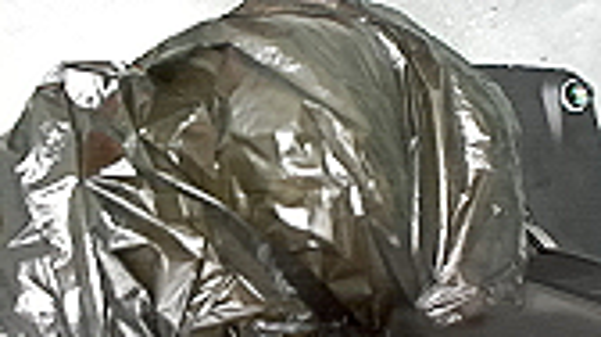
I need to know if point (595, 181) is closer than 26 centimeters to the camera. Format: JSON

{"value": false}

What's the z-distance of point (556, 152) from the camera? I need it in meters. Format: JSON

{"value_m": 0.517}

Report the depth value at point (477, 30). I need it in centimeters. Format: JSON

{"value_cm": 86.7}

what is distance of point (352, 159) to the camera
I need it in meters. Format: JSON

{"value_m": 0.126}

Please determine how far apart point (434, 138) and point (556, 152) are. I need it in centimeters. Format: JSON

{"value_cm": 51.7}

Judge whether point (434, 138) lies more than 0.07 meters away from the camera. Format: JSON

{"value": true}

